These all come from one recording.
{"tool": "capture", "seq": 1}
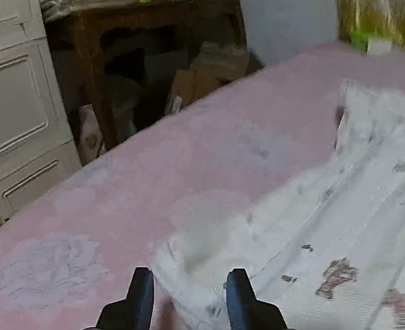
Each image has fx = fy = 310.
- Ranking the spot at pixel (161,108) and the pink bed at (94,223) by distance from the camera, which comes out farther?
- The spot at pixel (161,108).
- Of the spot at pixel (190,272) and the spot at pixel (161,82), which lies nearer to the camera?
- The spot at pixel (190,272).
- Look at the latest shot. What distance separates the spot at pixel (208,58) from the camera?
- About 114.2 cm.
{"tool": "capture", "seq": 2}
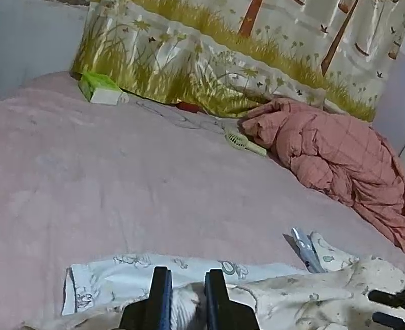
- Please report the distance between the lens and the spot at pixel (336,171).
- About 116.1 cm.
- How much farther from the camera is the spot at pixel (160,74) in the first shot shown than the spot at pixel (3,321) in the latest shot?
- 108.0 cm.
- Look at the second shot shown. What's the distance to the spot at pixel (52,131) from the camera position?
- About 64.0 cm.
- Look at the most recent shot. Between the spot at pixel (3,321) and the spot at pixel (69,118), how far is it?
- About 60.1 cm.
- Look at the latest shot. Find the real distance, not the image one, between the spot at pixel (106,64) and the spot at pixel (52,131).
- About 51.5 cm.
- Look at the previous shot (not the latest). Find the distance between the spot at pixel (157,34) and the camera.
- About 122.4 cm.
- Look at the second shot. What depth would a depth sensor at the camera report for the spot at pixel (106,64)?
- About 106.4 cm.
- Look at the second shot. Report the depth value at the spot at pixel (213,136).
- About 112.3 cm.
